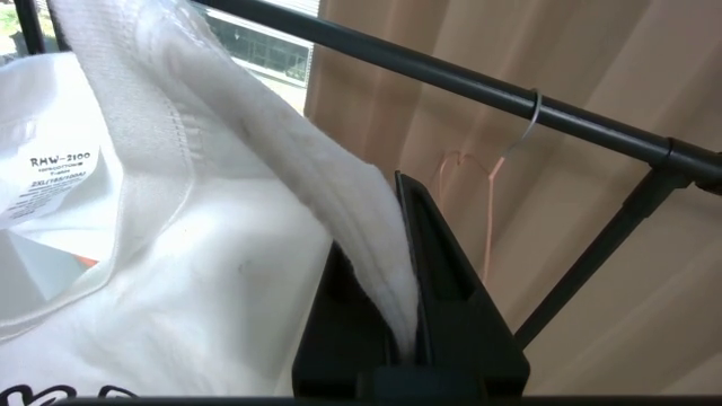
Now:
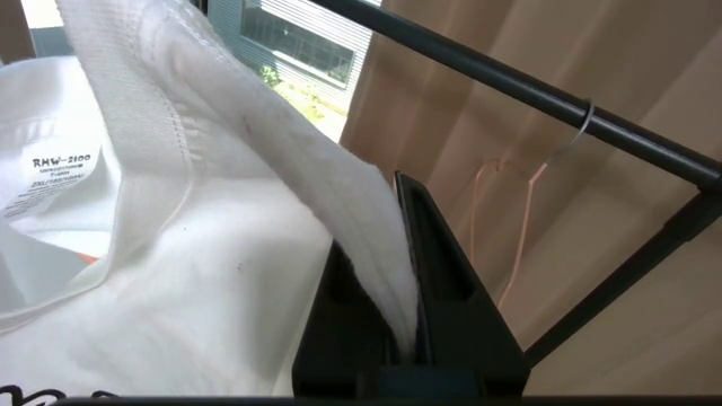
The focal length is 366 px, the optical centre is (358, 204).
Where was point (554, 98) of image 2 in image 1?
[502, 92]
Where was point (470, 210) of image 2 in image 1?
[438, 206]
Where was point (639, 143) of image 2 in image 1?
[588, 128]
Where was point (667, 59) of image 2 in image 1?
[604, 40]
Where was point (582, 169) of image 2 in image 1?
[539, 155]
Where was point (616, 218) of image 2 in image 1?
[577, 198]
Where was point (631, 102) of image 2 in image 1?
[576, 84]
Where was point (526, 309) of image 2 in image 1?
[504, 296]
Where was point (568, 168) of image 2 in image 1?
[525, 155]
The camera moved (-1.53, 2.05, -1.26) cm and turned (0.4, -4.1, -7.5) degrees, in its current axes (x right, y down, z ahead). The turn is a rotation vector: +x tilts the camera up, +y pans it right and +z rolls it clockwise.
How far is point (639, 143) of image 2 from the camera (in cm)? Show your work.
In image 1: (588, 128)
Lens distortion: small
Corrected for the turn = (588, 128) rotated by (-0.4, 4.1, 7.5) degrees = (634, 161)
Disparity in y = 161 - 143 = 18 px
Pixels from centre = 161 - 204 = -43 px
Depth = (focal length × move down - pixels from centre × move ahead) / disparity = (366 × 2.05 - (-43) × (-1.26)) / 18 = (750.3 - 54.18) / 18 = 696.12 / 18 = 38.7 cm
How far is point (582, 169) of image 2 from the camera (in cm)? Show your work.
In image 1: (539, 155)
Lens distortion: small
Corrected for the turn = (539, 155) rotated by (-0.4, 4.1, 7.5) degrees = (578, 182)
Disparity in y = 182 - 169 = 13 px
Pixels from centre = 182 - 204 = -22 px
Depth = (focal length × move down - pixels from centre × move ahead) / disparity = (366 × 2.05 - (-22) × (-1.26)) / 13 = (750.3 - 27.72) / 13 = 722.58 / 13 = 55.6 cm
